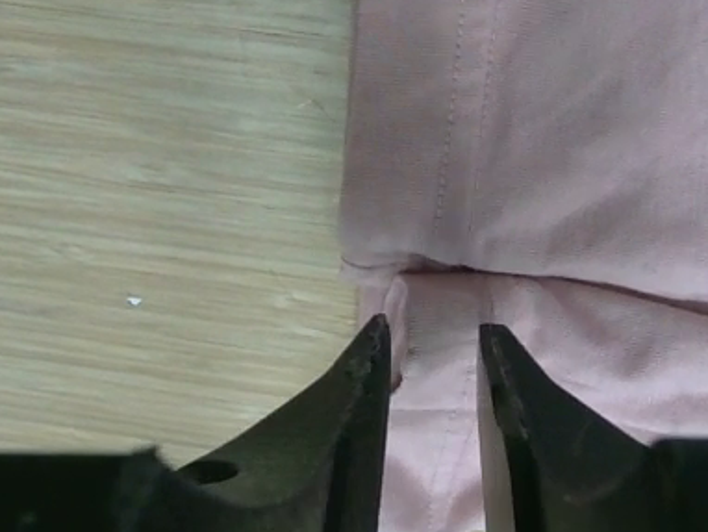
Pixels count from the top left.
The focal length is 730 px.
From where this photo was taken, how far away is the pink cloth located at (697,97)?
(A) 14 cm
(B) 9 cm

A

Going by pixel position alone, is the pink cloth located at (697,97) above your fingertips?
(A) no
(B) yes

B

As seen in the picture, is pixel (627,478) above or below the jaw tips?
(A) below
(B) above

A

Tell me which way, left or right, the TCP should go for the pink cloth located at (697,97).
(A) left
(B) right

B

